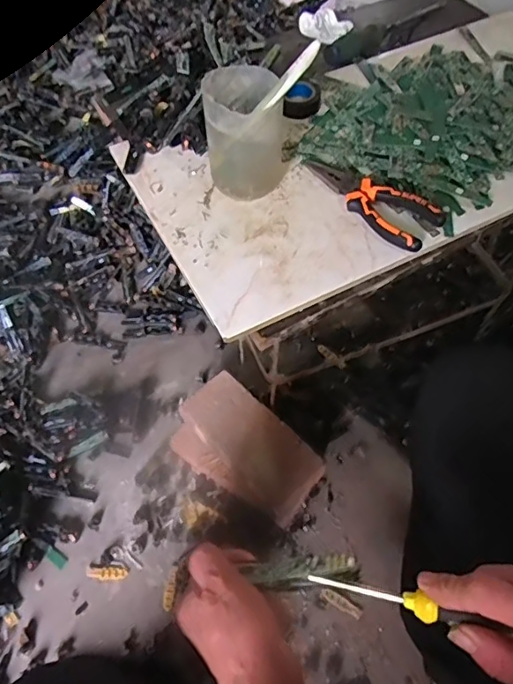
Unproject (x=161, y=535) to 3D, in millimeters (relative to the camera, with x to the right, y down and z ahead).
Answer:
(-142, 290, 787)

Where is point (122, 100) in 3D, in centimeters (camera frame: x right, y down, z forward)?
(-16.5, -29.7, 64.6)

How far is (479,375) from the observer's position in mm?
448

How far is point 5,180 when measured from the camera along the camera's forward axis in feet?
3.860

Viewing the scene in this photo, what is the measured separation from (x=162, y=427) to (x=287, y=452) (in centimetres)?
23.2

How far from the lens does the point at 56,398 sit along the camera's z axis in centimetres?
90.9

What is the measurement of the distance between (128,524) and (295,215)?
0.531 metres

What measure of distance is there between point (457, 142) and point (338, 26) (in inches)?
11.61

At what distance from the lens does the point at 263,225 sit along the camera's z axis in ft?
1.744

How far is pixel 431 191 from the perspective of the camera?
1.810 ft

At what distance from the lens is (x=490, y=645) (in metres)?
0.296

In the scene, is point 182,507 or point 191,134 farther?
point 182,507

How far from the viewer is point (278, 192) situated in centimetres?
55.9

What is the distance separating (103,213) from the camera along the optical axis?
3.522 feet

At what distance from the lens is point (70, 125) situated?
1308 mm

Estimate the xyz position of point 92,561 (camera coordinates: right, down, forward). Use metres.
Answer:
(-0.238, 0.320, 0.765)

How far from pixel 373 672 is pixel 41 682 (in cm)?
52.8

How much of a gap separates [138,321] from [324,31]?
0.566 m

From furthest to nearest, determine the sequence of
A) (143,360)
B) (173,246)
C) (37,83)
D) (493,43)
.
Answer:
(37,83), (143,360), (493,43), (173,246)

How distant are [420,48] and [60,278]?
73.2 centimetres

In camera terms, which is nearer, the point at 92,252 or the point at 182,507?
the point at 182,507

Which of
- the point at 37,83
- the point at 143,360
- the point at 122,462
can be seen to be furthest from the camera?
the point at 37,83

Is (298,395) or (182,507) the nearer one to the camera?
(182,507)
